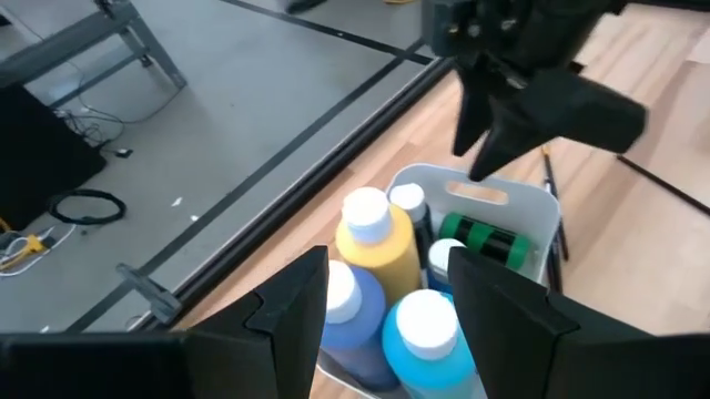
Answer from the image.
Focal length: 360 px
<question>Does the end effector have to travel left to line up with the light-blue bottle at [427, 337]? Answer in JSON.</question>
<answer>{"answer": false}</answer>
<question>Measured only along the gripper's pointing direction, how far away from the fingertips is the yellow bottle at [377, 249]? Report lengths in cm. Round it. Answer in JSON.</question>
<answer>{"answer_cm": 10}</answer>
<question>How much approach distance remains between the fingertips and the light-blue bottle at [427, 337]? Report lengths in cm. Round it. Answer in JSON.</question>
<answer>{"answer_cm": 4}</answer>
